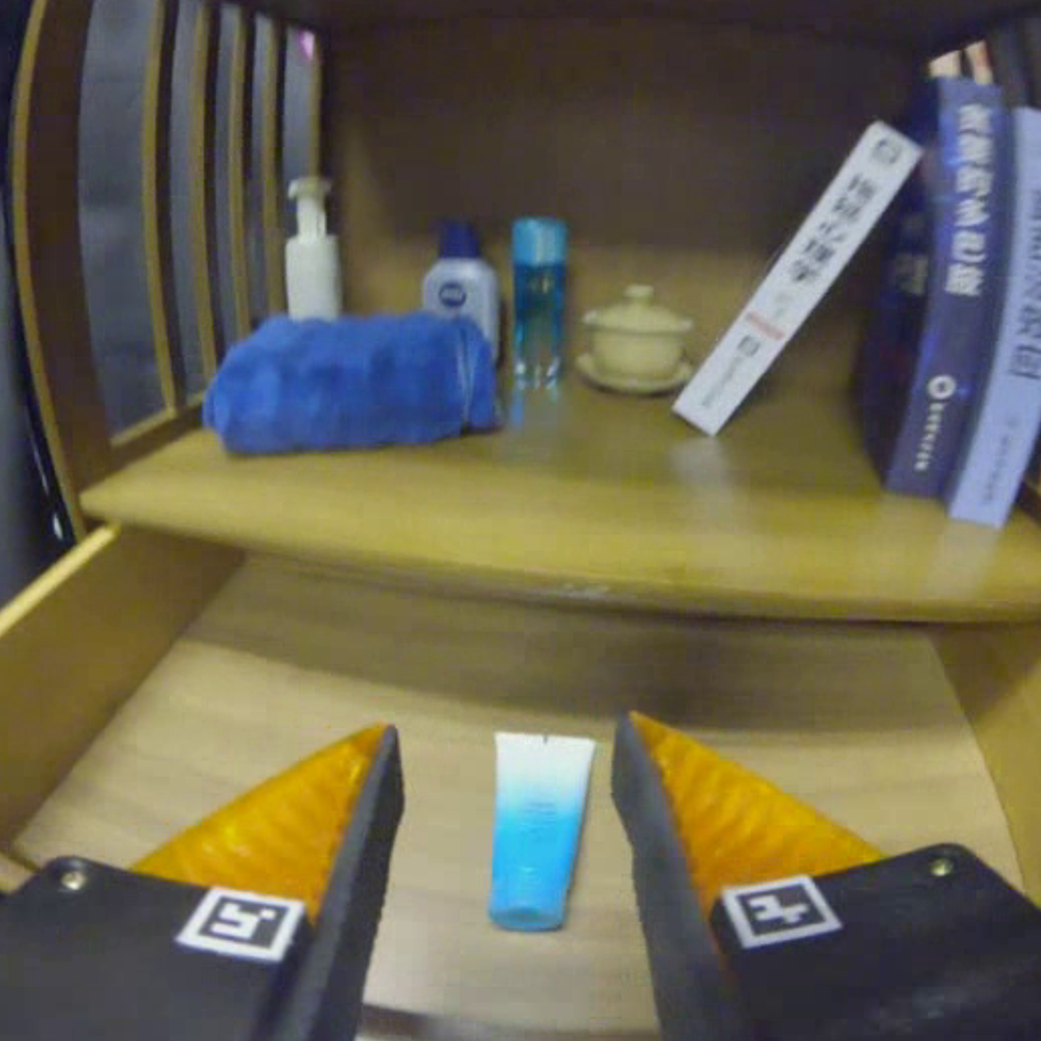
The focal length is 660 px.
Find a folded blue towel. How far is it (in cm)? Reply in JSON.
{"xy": [352, 384], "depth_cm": 34.8}
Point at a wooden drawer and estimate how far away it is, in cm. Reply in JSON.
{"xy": [49, 678], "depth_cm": 25.2}
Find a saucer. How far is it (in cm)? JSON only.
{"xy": [636, 386], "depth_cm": 46.2}
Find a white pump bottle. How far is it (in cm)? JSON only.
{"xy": [311, 253], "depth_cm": 46.9}
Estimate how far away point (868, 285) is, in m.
0.466
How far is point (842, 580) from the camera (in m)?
0.251
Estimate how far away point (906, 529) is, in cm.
28.8
